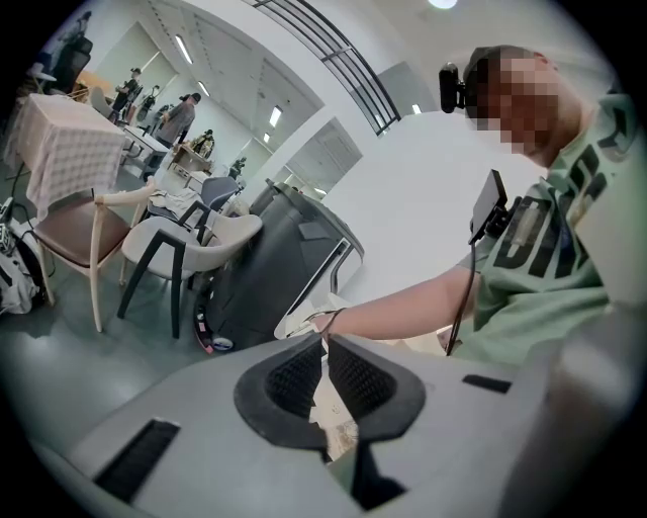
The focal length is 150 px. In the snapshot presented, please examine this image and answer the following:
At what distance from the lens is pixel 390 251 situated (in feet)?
3.641

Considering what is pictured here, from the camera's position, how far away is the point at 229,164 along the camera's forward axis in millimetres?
4534

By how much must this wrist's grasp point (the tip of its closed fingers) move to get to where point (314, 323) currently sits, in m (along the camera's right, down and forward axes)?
(-0.024, 0.091, 0.211)

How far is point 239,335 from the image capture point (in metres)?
0.813

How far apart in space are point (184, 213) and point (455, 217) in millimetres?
1792

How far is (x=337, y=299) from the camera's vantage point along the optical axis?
739 millimetres

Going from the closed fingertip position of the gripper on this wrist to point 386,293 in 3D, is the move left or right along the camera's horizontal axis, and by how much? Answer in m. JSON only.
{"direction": "right", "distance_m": 0.424}

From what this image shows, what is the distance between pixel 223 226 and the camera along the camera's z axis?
0.824 meters

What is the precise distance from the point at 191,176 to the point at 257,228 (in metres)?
1.928

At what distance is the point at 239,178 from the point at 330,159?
3.711 metres

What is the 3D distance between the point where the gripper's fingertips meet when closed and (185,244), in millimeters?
612

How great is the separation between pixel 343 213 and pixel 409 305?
1.660 metres

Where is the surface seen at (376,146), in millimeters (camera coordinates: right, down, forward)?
(927, -1903, 2187)

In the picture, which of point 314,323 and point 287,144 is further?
point 287,144

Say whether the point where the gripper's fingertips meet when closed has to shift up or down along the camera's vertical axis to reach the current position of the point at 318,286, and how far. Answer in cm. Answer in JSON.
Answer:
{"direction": "down", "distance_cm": 11.9}

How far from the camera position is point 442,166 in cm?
110.5

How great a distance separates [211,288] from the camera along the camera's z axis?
2.898 feet

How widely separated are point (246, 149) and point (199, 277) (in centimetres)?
565.5

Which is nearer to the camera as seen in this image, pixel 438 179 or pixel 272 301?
pixel 272 301

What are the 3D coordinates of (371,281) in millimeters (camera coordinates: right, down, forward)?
(366, 178, 1096)

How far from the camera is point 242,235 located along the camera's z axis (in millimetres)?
665

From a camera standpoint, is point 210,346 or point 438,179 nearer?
point 210,346

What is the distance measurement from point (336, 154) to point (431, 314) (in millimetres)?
3449

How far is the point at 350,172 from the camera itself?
2260mm

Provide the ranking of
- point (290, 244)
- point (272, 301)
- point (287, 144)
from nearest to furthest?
1. point (290, 244)
2. point (272, 301)
3. point (287, 144)

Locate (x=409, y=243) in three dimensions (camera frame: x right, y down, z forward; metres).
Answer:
(0.640, -0.106, 1.025)

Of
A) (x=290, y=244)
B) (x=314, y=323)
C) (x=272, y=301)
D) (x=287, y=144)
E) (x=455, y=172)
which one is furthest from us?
(x=287, y=144)
